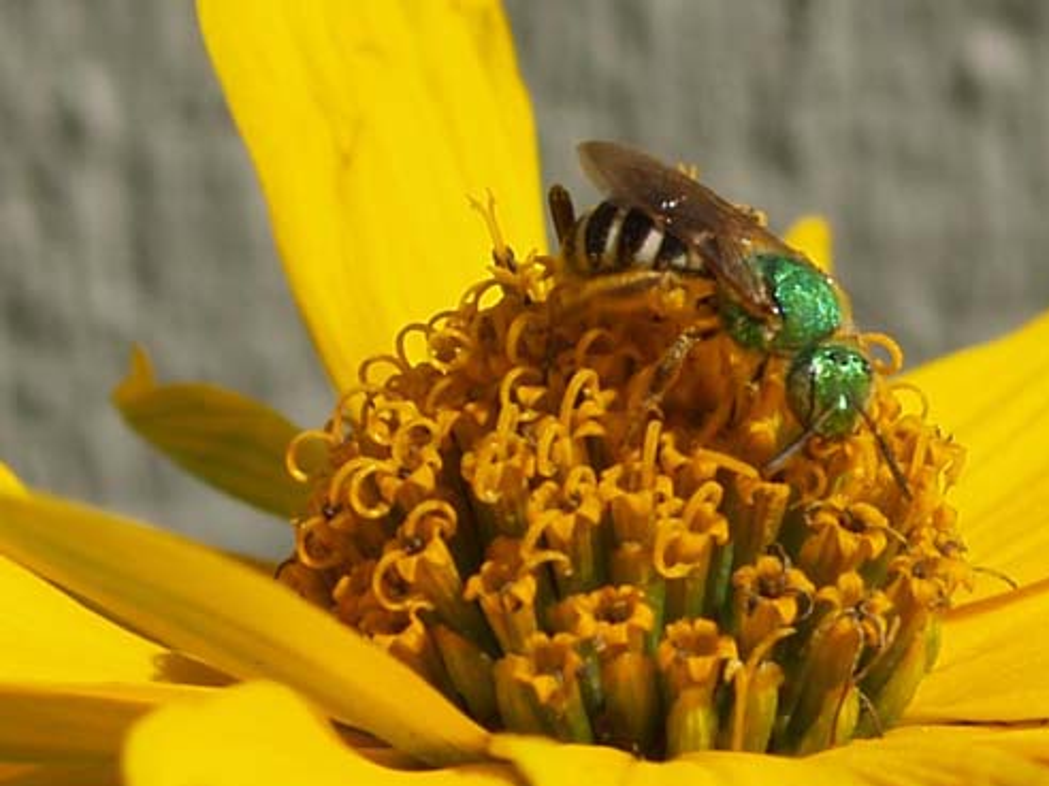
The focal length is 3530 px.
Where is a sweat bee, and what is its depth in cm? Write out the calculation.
Position in the image: (740, 277)
Edge pixels: (578, 154), (902, 478)
Apparent span = sqrt((902 - 578)^2 + (478 - 154)^2) = 458 px
Real span ≈ 1.3 cm
Depth = focal length * real span / apparent span = 3530 * 1.3 / 458 = 10.0 cm
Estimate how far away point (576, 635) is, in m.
0.096
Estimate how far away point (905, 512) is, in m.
0.104
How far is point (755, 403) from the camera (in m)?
0.102
